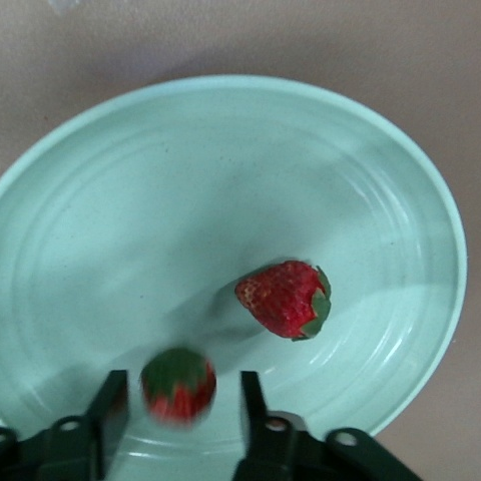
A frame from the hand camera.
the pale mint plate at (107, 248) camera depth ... 15.2 cm
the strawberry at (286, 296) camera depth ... 14.7 cm
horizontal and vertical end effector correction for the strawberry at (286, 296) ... Right by 4.0 cm and up by 4.4 cm
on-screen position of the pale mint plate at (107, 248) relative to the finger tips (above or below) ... Above
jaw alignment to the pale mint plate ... Left by 2.9 cm and up by 6.2 cm
